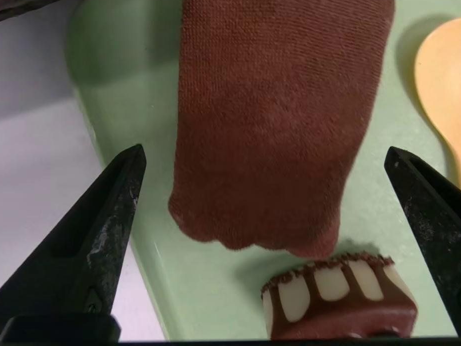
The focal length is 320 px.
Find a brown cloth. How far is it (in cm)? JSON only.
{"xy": [284, 43], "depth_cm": 11.9}
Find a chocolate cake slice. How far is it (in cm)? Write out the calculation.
Position in the image: (339, 299)
Edge pixels: (262, 297), (411, 294)
Span in pixels = sqrt((411 - 262)**2 + (297 - 294)**2) = 149 px
Physical span ~ 7.7 cm
Distance from the camera = focal length * physical span / span in pixels = 320 * 7.7 / 149 = 16.5 cm
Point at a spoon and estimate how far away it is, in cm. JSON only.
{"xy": [459, 51], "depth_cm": 15.7}
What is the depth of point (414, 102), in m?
0.170
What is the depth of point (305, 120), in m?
0.123
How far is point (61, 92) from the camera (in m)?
0.176
